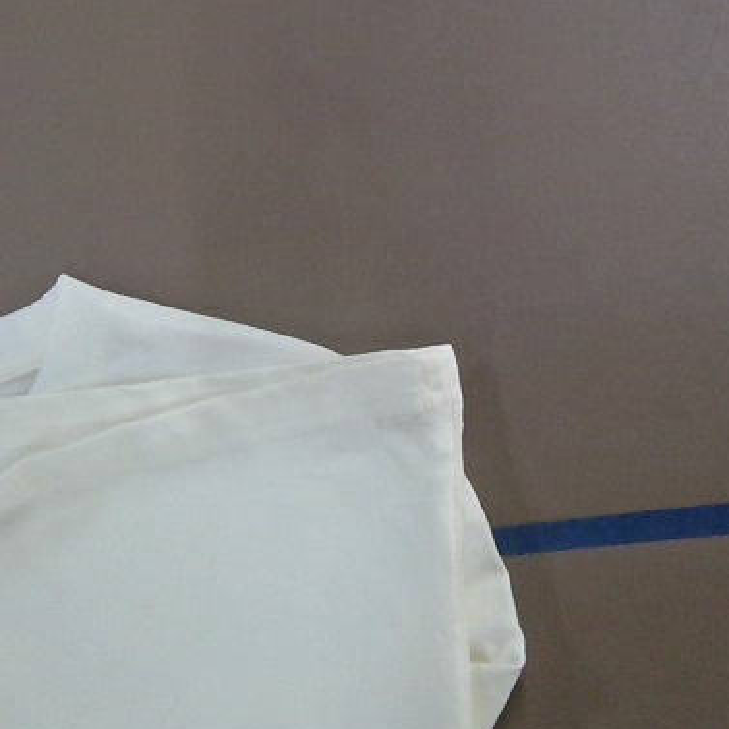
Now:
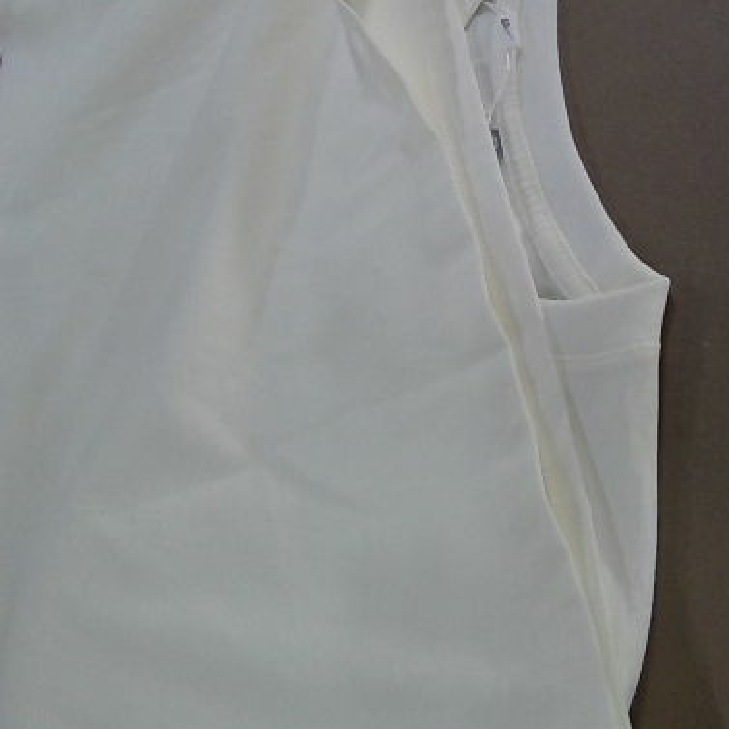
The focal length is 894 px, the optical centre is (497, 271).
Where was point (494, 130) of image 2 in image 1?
out of view
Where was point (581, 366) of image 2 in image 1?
out of view
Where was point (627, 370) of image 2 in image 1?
out of view
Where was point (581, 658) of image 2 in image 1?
out of view
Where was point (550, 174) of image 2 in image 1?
out of view
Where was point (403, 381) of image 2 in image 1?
out of view
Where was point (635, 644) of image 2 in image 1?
out of view
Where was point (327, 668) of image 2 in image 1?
out of view
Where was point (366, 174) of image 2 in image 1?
out of view
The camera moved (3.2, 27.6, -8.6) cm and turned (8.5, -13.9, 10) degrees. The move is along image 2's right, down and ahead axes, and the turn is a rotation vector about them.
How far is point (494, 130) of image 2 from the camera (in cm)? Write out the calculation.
Match in image 1: out of view, so can't triangulate
Depth by eye: about 35.3 cm
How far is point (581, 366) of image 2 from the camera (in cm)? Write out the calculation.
Match in image 1: out of view, so can't triangulate
Depth by eye: about 30.1 cm
